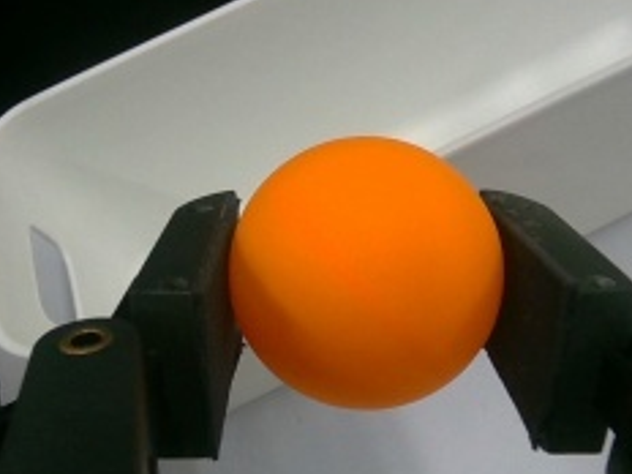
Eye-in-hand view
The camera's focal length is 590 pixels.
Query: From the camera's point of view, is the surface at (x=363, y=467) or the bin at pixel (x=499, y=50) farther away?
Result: The bin at pixel (x=499, y=50)
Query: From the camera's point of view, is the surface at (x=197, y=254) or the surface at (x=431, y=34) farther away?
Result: The surface at (x=431, y=34)
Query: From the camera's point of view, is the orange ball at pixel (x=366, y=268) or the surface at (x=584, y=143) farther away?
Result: The surface at (x=584, y=143)
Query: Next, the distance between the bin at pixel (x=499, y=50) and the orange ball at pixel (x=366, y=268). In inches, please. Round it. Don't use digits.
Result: Nine inches
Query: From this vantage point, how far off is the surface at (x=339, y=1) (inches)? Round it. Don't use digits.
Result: Eight inches
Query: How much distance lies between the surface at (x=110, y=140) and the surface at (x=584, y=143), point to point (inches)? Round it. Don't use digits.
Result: Six inches
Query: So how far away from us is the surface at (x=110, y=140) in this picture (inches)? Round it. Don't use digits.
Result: Nine inches
